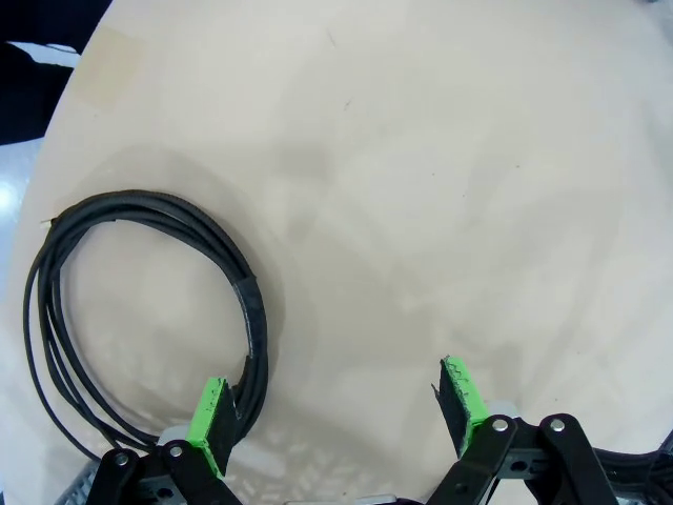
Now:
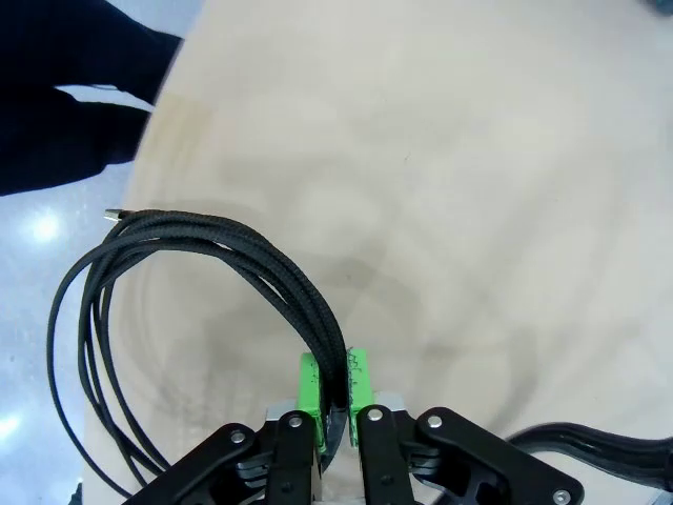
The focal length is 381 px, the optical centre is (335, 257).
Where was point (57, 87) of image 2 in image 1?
[14, 44]
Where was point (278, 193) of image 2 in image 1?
[212, 143]
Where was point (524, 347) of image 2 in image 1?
[478, 339]
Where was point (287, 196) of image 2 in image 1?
[222, 147]
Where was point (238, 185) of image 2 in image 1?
[170, 133]
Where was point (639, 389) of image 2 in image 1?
[600, 394]
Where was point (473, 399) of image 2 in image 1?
[419, 393]
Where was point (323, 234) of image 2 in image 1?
[258, 192]
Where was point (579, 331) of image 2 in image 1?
[540, 326]
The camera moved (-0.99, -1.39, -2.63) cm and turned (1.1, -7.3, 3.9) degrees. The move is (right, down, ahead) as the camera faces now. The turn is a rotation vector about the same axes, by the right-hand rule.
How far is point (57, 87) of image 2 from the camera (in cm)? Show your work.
In image 1: (14, 44)
Lens distortion: too large to triangulate
Estimated depth: about 41.1 cm
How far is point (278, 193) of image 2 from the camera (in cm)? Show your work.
In image 1: (212, 143)
Lens distortion: too large to triangulate
Estimated depth: about 21.6 cm
